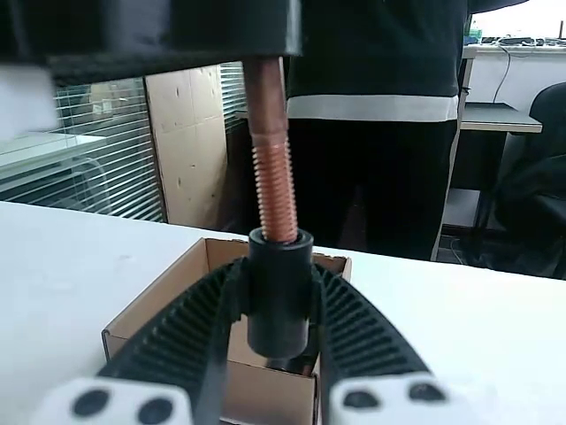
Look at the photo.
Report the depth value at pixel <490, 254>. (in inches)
It's about 71.5 in away.
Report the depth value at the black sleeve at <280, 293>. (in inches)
It's about 4.9 in away.
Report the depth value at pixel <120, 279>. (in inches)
It's about 17.0 in away.
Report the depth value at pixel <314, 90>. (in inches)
It's about 33.9 in away.
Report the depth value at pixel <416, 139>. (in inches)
It's about 33.2 in away.
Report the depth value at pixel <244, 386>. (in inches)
It's about 10.1 in away.
